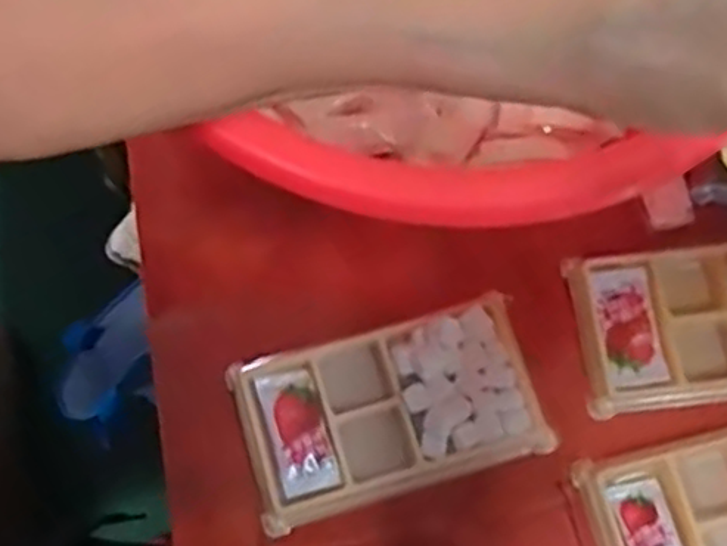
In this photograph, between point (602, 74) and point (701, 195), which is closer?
point (602, 74)

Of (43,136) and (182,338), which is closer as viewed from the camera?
(43,136)

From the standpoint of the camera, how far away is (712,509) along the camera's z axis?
1.284 ft

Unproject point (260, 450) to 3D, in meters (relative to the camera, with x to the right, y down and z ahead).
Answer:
(-0.048, 0.082, 0.403)

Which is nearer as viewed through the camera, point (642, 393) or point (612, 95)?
point (612, 95)

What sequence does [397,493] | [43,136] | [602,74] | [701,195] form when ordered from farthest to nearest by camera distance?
[701,195] > [397,493] > [43,136] > [602,74]

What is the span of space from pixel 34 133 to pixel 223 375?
17.7 centimetres

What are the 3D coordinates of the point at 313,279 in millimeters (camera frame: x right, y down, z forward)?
(-25, 3, 431)

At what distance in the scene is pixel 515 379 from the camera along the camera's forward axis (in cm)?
40.6

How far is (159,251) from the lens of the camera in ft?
1.434

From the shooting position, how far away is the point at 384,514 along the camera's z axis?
397mm

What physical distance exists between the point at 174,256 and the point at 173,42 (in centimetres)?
20.9

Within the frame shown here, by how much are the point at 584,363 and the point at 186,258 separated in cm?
20.1

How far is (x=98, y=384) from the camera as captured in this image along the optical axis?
0.749 meters

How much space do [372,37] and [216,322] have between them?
0.236 meters

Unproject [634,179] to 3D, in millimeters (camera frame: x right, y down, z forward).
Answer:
(100, -35, 322)

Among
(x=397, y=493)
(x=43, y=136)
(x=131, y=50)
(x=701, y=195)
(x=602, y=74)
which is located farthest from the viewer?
(x=701, y=195)

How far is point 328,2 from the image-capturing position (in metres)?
0.219

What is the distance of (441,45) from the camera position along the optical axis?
0.210 meters

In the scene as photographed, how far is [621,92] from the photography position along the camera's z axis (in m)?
0.205

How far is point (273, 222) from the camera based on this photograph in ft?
1.433

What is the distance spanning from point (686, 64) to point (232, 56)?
0.385 ft

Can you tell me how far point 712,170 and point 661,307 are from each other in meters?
0.076
